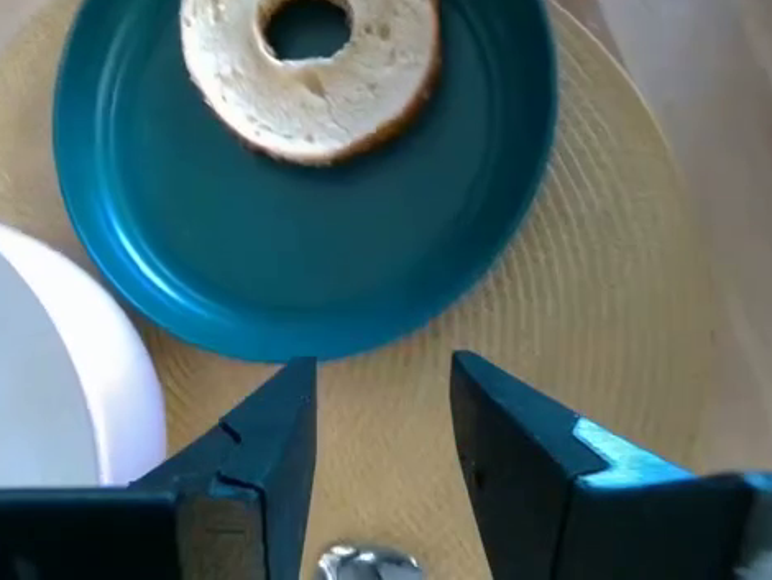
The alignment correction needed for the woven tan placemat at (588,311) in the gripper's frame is 3.5 inches to the right and 1.0 inches down.
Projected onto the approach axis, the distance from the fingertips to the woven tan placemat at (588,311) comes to 3.7 inches.
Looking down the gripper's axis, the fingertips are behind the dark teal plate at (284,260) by 4.5 inches.
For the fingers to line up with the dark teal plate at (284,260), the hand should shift 1.2 inches to the left.
